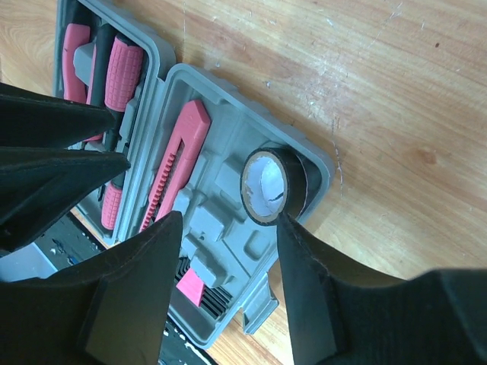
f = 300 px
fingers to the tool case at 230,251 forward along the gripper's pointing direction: 2.0 cm
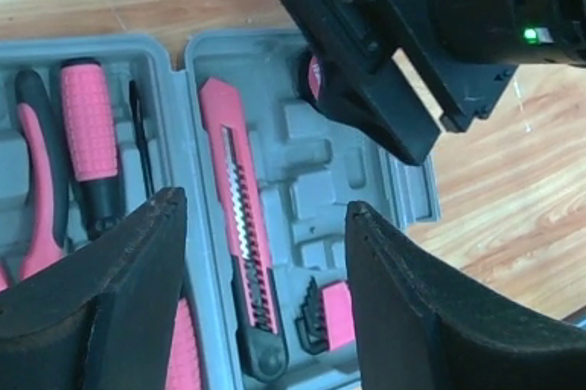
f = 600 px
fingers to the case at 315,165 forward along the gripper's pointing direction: 12.6 cm
